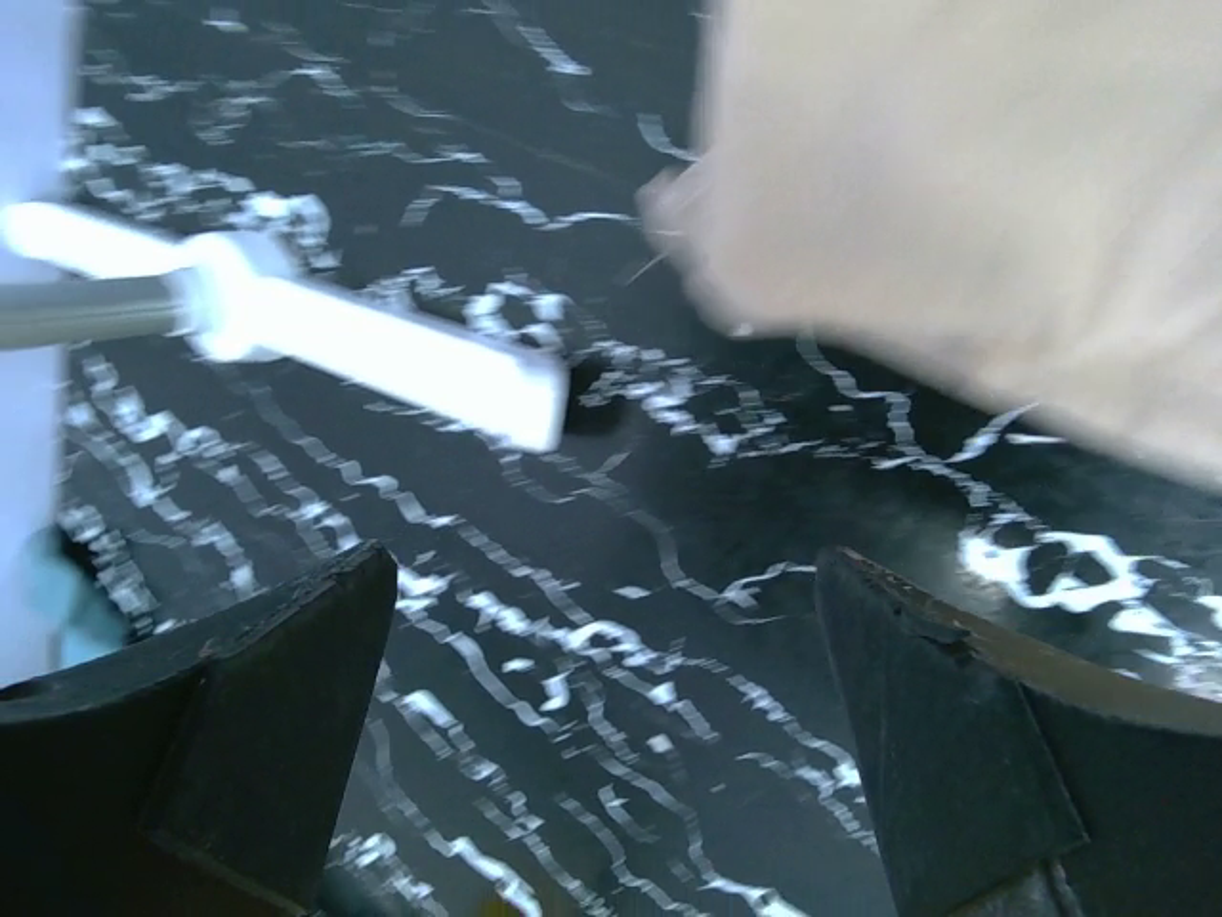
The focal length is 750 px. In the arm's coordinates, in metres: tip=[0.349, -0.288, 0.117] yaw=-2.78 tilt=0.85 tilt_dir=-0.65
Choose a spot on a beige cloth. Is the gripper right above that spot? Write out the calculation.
Beige cloth: at (965, 191)
Spot straight below the gripper: (774, 479)
Offset right in the picture ~ 0.049 m
Offset up in the picture ~ 0.083 m
Picture right, in the arm's axes = (cos(yaw), sin(yaw)) = (cos(-2.78), sin(-2.78)) = (-0.935, -0.354)
Picture up, in the arm's axes = (-sin(yaw), cos(yaw)) = (0.354, -0.935)
Move = offset right * picture right + offset up * picture up = 0.049 * (-0.935, -0.354) + 0.083 * (0.354, -0.935) = (-0.016, -0.095) m
Target = tip + move = (0.349, -0.288) + (-0.016, -0.095) = (0.333, -0.383) m
Length of the move = sqrt((-0.016)**2 + (-0.095)**2) = 0.096 m
Lined up (within 0.02 m)? 0.096 >= 0.02, so no
